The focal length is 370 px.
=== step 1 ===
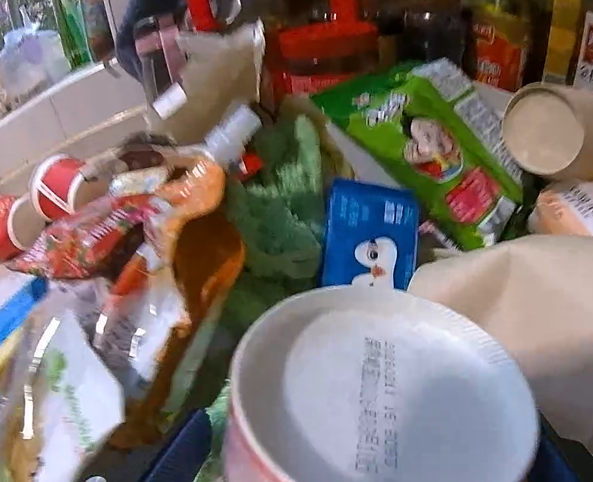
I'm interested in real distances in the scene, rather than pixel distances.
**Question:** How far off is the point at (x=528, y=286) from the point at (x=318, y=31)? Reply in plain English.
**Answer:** Estimated: 26.1 cm.

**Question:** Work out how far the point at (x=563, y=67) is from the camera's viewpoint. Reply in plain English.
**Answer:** It's roughly 29.3 cm from the lens.

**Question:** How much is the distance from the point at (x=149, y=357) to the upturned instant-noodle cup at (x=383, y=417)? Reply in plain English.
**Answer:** About 9.2 cm apart.

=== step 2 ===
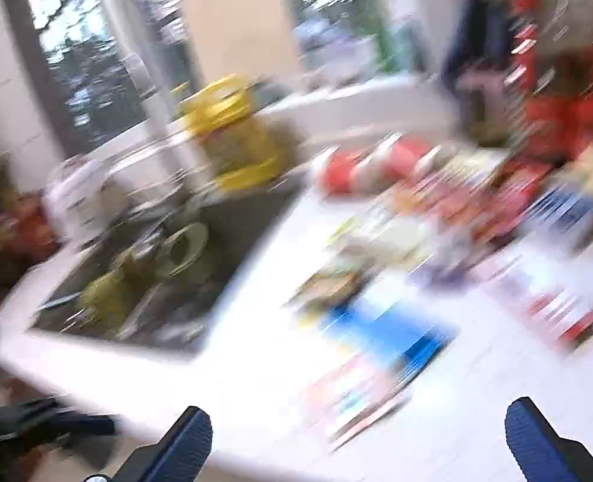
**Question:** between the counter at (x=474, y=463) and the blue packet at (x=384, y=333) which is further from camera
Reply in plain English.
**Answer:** I'd go with the blue packet.

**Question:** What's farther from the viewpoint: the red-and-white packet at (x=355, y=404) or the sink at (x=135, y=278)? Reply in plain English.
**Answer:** It would be the sink.

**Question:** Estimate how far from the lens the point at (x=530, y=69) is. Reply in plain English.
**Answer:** That's 35.0 cm.

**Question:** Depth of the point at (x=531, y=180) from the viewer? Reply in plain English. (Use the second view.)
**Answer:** 39.7 cm or so.

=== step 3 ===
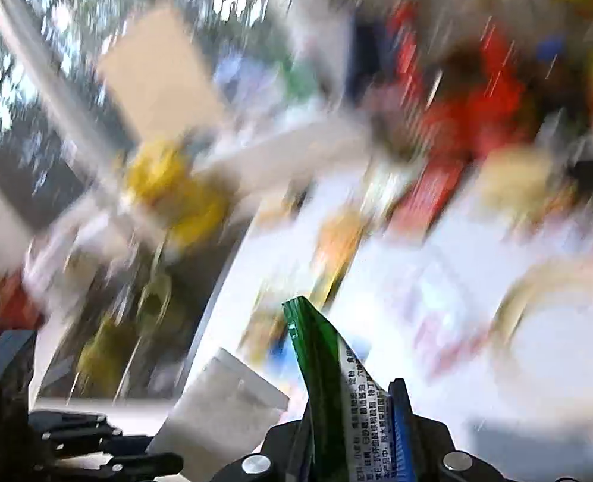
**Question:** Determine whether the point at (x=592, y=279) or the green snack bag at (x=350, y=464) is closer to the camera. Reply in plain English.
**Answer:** The closer one is the green snack bag at (x=350, y=464).

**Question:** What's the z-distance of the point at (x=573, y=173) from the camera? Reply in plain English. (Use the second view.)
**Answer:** Close to 32.9 cm.

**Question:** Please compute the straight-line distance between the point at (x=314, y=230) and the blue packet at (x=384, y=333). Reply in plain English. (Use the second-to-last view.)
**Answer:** Around 22.0 cm.

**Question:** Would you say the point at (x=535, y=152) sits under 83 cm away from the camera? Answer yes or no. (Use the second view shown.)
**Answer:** Yes.

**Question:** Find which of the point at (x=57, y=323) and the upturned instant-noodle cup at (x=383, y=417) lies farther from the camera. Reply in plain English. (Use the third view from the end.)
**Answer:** The point at (x=57, y=323) is further.

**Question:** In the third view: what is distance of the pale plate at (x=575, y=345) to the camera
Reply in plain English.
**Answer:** Approximately 23.4 cm.

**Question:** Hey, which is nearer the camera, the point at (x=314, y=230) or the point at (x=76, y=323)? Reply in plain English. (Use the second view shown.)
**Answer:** The point at (x=314, y=230) is nearer the lens.

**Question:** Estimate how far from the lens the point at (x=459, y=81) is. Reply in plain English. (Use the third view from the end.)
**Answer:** Looks like 18.4 cm.

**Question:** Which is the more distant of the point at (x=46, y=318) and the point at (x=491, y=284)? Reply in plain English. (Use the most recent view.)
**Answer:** The point at (x=46, y=318) is deeper.

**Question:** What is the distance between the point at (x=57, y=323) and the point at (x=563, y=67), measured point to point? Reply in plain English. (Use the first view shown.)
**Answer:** Straight line: 48.5 cm.

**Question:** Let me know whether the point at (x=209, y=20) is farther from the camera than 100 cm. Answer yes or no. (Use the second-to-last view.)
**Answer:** No.

